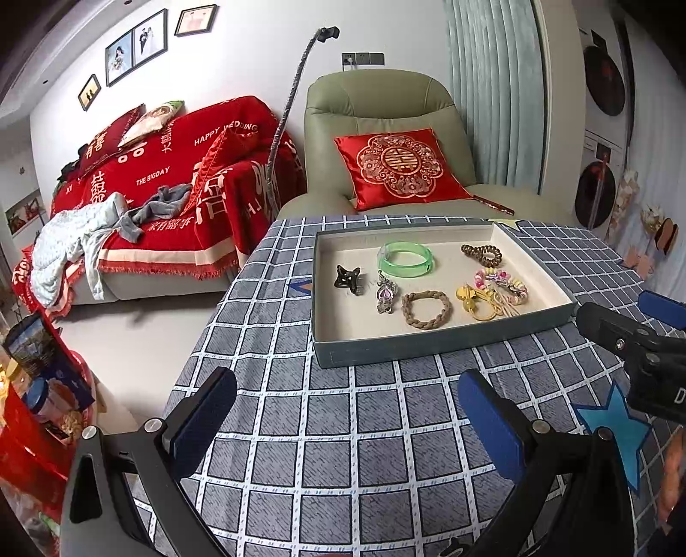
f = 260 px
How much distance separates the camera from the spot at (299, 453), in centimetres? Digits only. 16.9
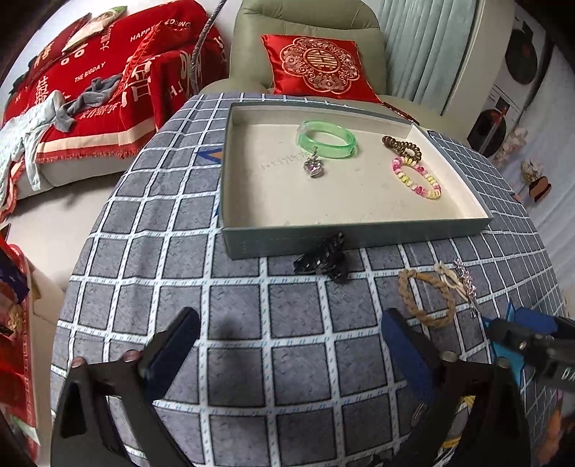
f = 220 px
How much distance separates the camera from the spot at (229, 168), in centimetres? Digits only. 19.1
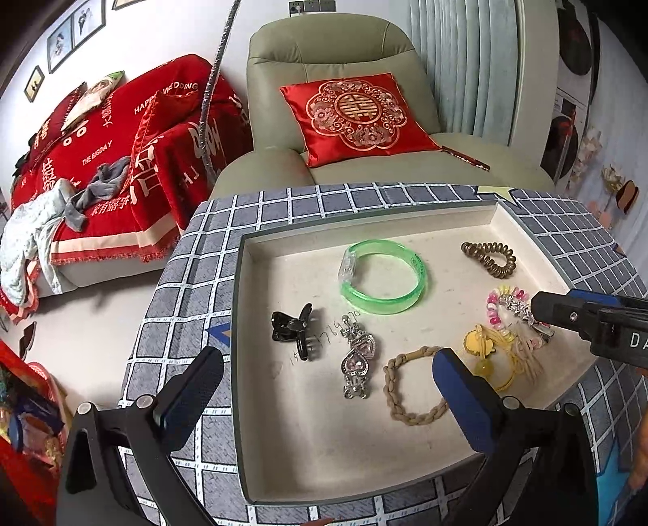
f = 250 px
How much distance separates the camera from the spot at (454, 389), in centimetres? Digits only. 8.2
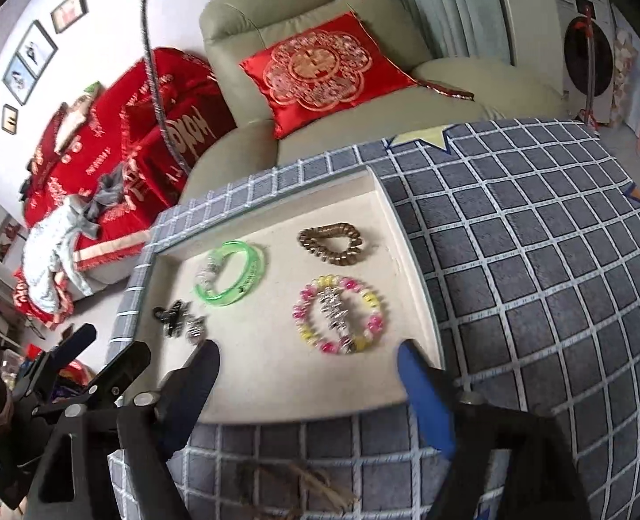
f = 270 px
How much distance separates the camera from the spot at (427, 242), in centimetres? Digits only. 22.5
